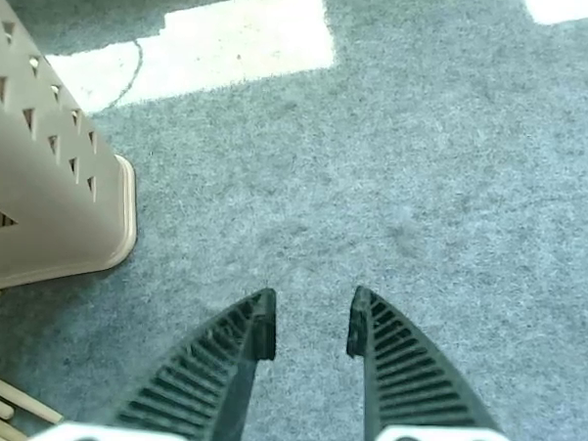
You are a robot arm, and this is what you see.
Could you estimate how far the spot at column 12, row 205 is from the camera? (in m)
0.172 m.
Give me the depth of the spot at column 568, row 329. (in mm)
212 mm.
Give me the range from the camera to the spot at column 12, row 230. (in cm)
18.9 cm.
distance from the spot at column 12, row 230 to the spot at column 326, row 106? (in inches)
7.1 in.
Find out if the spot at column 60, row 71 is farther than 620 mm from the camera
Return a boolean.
False
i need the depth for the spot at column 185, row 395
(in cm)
8.9 cm.
